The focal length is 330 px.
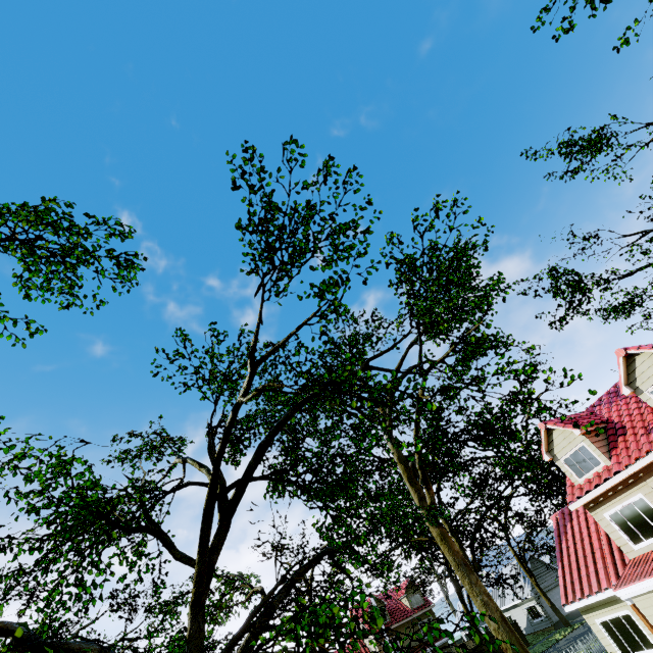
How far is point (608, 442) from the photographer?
1452 cm

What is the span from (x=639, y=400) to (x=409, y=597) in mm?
38443

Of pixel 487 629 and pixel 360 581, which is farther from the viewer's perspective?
pixel 487 629

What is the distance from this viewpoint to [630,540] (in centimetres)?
1328

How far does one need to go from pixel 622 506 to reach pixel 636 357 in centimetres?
622

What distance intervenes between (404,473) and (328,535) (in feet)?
56.3

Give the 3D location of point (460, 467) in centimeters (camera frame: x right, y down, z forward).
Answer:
(394, 415, 959)

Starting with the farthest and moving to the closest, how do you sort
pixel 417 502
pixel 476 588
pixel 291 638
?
pixel 417 502 → pixel 476 588 → pixel 291 638

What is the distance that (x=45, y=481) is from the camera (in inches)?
219

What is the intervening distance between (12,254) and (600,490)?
2532 centimetres

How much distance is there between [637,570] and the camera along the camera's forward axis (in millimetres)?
12148

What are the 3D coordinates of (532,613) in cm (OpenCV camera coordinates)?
(2385, 3332, 3788)

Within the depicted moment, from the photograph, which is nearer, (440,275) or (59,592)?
(59,592)

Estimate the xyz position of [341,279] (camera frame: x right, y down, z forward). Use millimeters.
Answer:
(269, -862, 5934)

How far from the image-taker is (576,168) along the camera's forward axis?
2562cm

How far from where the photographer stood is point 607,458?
13852 millimetres

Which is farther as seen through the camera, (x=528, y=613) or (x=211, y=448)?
(x=528, y=613)

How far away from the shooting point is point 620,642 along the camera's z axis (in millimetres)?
14516

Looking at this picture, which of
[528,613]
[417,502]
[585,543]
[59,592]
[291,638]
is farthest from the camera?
[528,613]

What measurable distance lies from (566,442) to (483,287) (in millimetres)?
11306

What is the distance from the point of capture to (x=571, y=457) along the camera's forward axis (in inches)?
597

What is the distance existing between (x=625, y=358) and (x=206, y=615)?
1687 cm

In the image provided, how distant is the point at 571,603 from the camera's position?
15.8m
